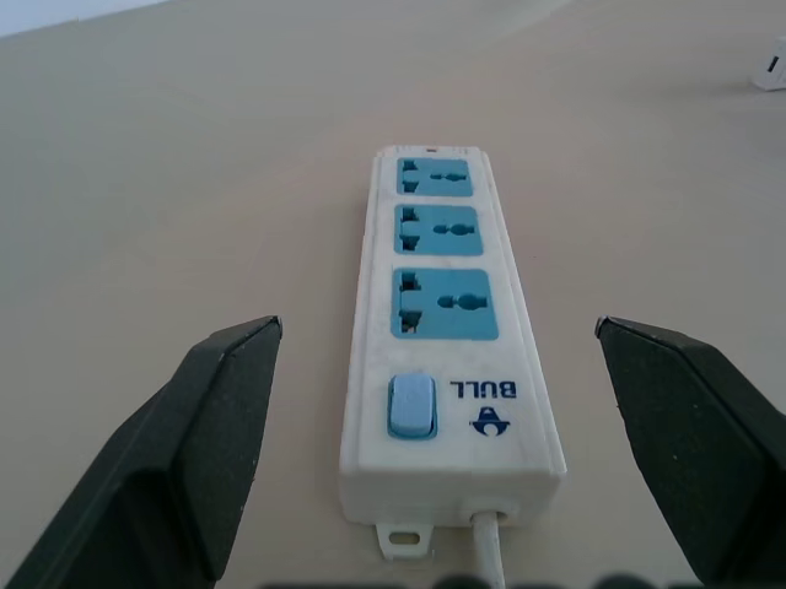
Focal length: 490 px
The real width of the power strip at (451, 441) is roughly 6 cm.
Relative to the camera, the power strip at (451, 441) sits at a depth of 12 cm.
